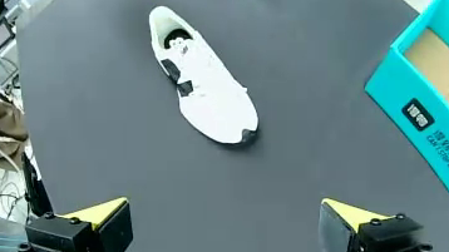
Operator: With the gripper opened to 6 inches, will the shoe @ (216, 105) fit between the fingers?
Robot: yes
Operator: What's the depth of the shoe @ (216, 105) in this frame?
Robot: approx. 16.9 inches
